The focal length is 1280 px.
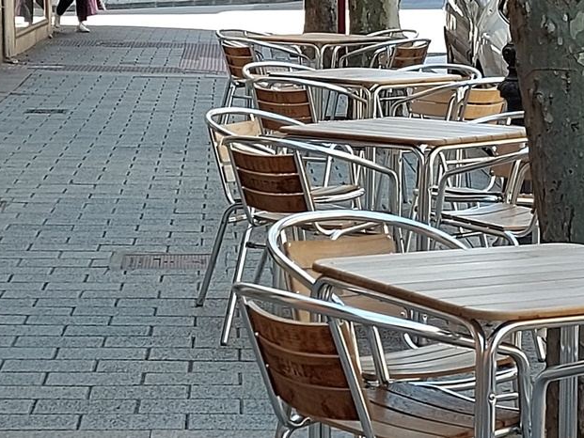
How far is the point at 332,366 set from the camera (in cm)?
253

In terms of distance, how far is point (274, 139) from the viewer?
4796 millimetres

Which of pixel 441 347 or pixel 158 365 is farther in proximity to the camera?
pixel 158 365

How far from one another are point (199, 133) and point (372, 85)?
4307 millimetres

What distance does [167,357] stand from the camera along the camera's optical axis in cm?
511

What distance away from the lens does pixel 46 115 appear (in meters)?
11.9

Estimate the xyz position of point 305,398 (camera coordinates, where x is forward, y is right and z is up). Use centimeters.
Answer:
(262, 3, -37)

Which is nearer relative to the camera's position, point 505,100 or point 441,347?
point 441,347

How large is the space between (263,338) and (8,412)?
2.06 meters

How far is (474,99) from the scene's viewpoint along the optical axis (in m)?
7.05

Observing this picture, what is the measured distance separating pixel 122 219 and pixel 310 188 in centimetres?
279

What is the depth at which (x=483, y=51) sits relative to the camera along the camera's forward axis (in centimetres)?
1092

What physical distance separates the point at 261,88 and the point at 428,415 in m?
3.95

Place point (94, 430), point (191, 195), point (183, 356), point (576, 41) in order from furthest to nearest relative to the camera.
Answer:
point (191, 195)
point (183, 356)
point (94, 430)
point (576, 41)

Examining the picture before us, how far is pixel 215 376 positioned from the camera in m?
4.89

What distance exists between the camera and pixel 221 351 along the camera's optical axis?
204 inches

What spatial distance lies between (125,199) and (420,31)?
45.7 ft

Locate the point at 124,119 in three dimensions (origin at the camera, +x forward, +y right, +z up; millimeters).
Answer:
(11705, -1539, 912)

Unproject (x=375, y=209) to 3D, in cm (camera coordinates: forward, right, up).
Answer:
(583, 38, 5)

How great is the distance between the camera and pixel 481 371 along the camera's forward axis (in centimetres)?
247

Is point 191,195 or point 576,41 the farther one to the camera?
point 191,195

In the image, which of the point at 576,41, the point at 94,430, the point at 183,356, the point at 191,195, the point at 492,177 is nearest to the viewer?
the point at 576,41

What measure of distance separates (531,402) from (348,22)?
9204 millimetres
